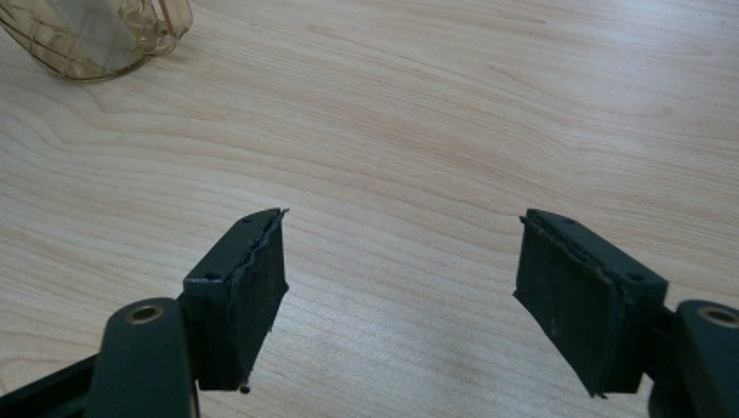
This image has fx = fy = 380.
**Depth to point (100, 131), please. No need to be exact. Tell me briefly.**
Estimated at 8 inches.

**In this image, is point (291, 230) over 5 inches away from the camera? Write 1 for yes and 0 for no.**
1

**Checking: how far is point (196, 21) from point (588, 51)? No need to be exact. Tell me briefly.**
Approximately 10 inches.

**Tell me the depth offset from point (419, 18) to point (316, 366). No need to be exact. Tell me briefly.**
-4 inches.

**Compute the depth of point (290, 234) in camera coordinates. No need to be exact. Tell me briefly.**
It's about 6 inches away.

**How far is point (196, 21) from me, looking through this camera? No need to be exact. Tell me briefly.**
Maybe 10 inches.

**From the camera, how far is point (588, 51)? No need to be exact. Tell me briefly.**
9 inches from the camera.

